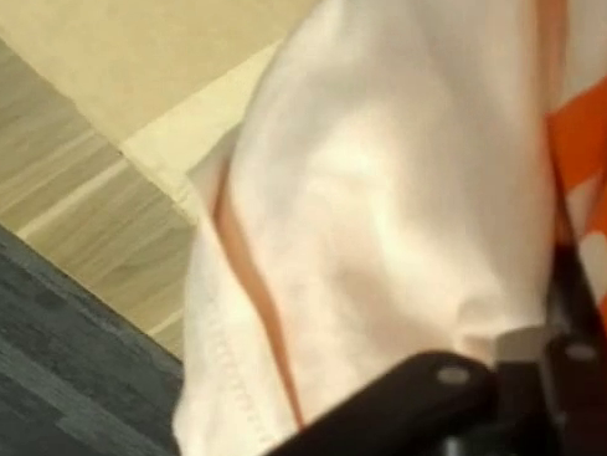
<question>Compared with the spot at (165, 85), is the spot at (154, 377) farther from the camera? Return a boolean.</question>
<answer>true</answer>
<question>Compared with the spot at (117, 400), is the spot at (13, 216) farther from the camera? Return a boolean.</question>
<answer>false</answer>
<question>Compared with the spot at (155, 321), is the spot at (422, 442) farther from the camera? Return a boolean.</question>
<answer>false</answer>
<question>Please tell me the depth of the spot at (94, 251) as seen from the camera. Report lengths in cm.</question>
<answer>As far as I can tell, the spot at (94, 251) is 88.6 cm from the camera.</answer>
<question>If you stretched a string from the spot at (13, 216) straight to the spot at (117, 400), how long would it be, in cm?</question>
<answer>The segment joining the spot at (13, 216) and the spot at (117, 400) has a length of 124.9 cm.</answer>
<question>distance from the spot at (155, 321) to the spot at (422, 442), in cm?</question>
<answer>The distance separating the spot at (155, 321) and the spot at (422, 442) is roughly 85.2 cm.</answer>
